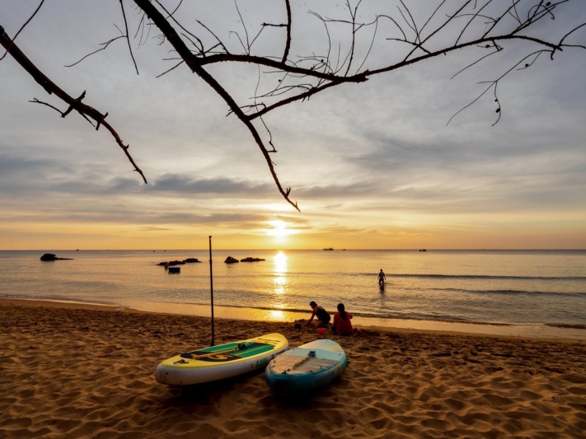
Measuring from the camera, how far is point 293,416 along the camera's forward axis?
447 centimetres

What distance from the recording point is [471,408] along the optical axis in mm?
4688

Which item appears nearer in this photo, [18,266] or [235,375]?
[235,375]

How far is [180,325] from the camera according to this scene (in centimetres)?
1173

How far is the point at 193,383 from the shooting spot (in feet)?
15.9

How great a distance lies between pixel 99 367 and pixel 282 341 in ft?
11.8

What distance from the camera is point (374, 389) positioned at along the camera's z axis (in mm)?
5443

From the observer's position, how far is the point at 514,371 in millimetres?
6306

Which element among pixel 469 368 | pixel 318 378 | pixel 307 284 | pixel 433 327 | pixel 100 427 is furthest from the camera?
pixel 307 284

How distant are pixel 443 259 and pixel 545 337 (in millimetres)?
70173

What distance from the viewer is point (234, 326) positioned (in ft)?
39.4

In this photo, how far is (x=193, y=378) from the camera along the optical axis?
482cm

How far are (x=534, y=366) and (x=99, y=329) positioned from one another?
38.1 feet

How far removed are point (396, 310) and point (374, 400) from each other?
13.3 meters

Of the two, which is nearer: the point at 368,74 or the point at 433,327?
the point at 368,74

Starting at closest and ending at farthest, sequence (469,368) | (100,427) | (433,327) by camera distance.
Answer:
(100,427) < (469,368) < (433,327)

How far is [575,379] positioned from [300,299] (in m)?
16.9

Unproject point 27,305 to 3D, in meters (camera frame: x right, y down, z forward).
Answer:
(-13.82, 4.49, 17.36)

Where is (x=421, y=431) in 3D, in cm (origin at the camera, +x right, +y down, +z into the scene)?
(166, 274, 419)

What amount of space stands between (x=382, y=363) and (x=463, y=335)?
5899 millimetres

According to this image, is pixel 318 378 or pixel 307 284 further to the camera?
pixel 307 284

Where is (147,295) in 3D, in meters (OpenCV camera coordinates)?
(-10.33, 5.44, 23.61)

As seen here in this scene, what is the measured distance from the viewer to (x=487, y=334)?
11.8 metres
